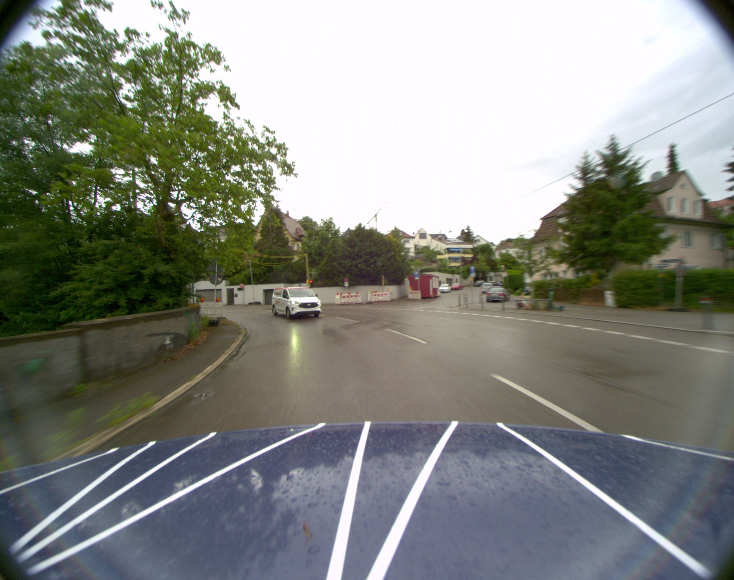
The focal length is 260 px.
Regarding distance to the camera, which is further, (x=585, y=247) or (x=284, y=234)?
(x=284, y=234)

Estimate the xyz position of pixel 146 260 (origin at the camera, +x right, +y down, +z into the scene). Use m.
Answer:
(-9.13, -1.33, 10.62)

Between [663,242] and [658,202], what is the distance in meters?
7.51

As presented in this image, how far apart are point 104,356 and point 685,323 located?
659 inches

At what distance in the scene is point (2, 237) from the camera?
10.7 m

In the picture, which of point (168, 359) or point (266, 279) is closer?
point (168, 359)

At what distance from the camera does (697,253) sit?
23632 millimetres

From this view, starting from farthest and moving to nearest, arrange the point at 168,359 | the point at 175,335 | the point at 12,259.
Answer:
the point at 12,259 > the point at 175,335 > the point at 168,359

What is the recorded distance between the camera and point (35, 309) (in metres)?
12.1

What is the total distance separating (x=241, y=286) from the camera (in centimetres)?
3512

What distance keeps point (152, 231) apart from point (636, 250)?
28.9 meters

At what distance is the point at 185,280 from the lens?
39.2ft

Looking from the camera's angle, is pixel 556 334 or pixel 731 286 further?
pixel 731 286

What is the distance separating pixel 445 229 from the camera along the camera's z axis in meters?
29.7

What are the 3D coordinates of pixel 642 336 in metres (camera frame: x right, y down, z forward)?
(7.99, 1.26, 7.52)

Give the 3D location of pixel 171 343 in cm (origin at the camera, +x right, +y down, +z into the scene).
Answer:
(-487, 126, 638)

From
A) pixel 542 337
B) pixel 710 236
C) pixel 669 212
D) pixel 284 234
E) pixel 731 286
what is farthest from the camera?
pixel 284 234

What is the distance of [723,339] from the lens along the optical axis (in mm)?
6635

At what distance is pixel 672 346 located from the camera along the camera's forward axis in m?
6.26

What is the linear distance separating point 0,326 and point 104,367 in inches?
903

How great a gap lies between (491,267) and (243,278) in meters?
70.8

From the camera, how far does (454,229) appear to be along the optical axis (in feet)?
96.8

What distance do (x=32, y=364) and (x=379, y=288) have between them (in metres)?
28.2
